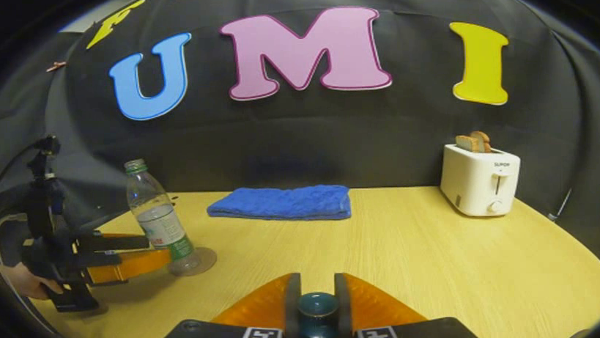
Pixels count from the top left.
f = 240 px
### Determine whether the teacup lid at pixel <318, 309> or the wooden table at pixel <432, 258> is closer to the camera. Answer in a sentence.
For the teacup lid at pixel <318, 309> versus the wooden table at pixel <432, 258>, closer to the camera is the teacup lid.

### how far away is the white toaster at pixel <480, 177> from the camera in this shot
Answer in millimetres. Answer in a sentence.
The depth of the white toaster at pixel <480, 177> is 364 millimetres.

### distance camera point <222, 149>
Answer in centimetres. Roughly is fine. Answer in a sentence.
Point <222, 149> appears at a camera distance of 62 centimetres.

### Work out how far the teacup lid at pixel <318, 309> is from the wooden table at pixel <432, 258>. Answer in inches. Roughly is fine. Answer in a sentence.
In the real scene, the teacup lid at pixel <318, 309> and the wooden table at pixel <432, 258> are separated by 12 inches, point to point.

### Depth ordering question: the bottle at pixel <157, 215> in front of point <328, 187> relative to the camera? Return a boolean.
True

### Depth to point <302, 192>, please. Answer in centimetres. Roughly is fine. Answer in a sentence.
In this image, the depth of point <302, 192> is roughly 60 centimetres.

